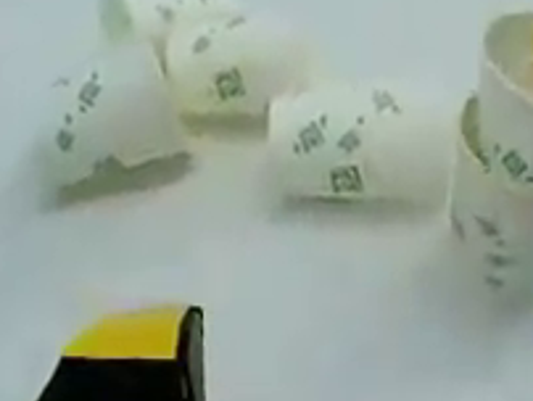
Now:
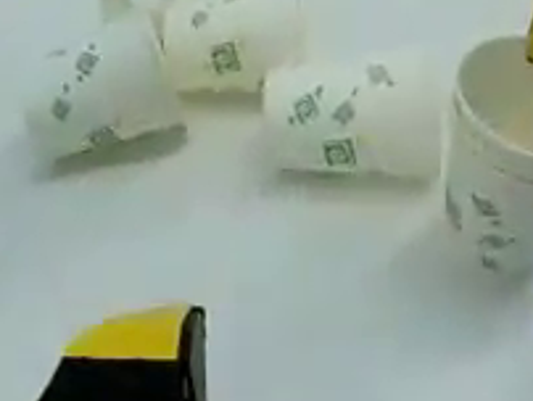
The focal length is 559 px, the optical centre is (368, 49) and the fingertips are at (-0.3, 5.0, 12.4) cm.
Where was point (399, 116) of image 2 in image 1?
[405, 141]
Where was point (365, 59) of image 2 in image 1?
[370, 85]
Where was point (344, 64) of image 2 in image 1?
[348, 90]
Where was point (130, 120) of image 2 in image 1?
[134, 148]
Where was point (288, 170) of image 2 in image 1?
[295, 196]
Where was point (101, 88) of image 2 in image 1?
[104, 117]
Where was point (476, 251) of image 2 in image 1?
[480, 271]
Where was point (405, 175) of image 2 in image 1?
[411, 200]
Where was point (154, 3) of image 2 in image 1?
[156, 28]
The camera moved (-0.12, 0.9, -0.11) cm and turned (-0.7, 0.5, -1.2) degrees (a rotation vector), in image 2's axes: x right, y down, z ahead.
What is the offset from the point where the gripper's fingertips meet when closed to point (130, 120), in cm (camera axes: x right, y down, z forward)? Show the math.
In image 1: (134, 148)
Lens distortion: too large to triangulate
Depth ≈ 27.0 cm
Right of the camera ≈ -12.3 cm
Down from the camera ≈ 3.7 cm
From the fingertips = (right, down, depth) - fingertips = (-12.3, 3.7, 27.0) - (-0.3, 5.0, 12.4) = (-12.0, -1.3, 14.6) cm
Is that point where the fingertips would close? no
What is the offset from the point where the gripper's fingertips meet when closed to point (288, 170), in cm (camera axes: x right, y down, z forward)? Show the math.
In image 1: (295, 196)
Lens distortion: too large to triangulate
Depth ≈ 27.9 cm
Right of the camera ≈ -4.1 cm
Down from the camera ≈ 6.2 cm
From the fingertips = (right, down, depth) - fingertips = (-4.1, 6.2, 27.9) - (-0.3, 5.0, 12.4) = (-3.8, 1.2, 15.5) cm
Is that point where the fingertips would close? no
